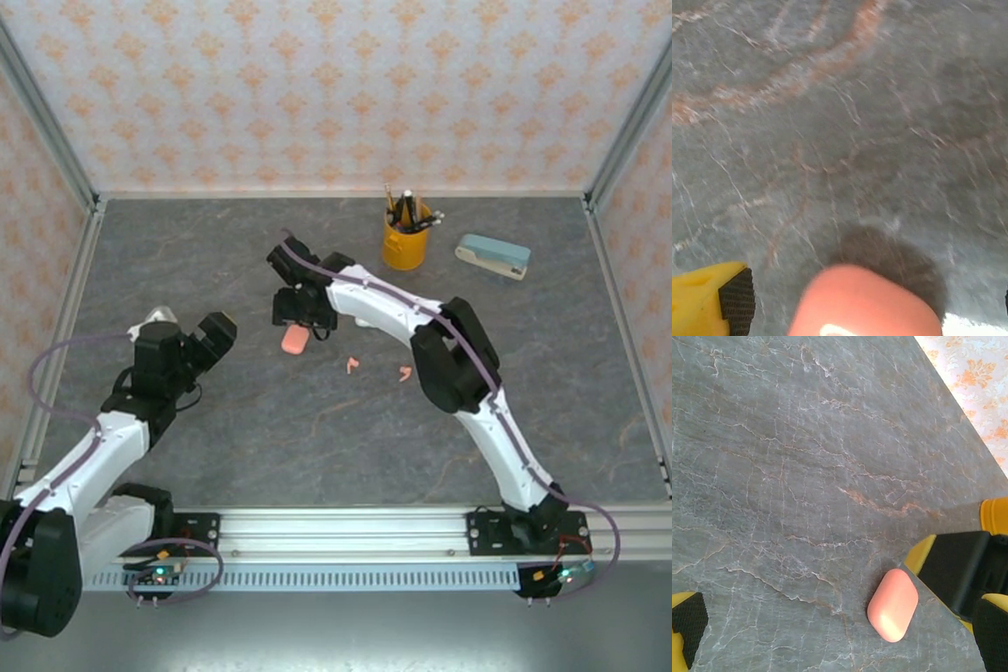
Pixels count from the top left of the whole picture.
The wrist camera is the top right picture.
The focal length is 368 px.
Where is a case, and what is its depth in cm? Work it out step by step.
Pixel: (861, 323)
Edge pixels: (795, 316), (937, 316)
Span in the image = 937 - 795 = 142 px
Actual span ~ 4.2 cm
Depth = focal length * actual span / span in the image = 368 * 4.2 / 142 = 10.9 cm
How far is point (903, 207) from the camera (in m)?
0.114
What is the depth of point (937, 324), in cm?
10.8
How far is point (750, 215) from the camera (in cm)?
12.7
